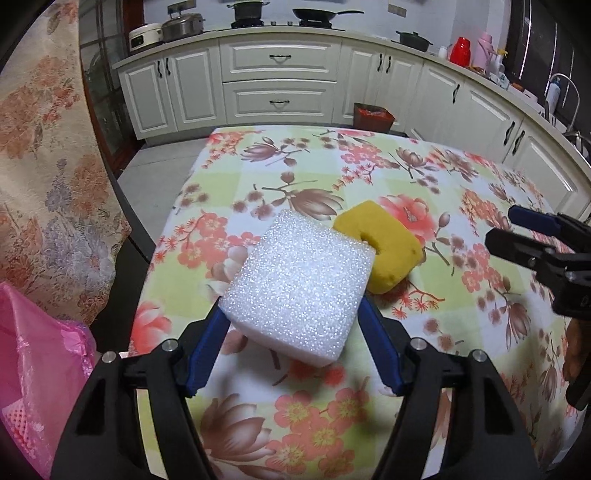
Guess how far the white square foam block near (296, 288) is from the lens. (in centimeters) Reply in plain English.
The white square foam block near (296, 288) lies at roughly 10.4 cm from the camera.
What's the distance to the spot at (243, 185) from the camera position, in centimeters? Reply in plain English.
As far as I can tell, the spot at (243, 185) is 23.6 cm from the camera.
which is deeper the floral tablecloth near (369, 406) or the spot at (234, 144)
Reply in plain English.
From the camera's viewpoint, the farther of the floral tablecloth near (369, 406) and the spot at (234, 144) is the spot at (234, 144).
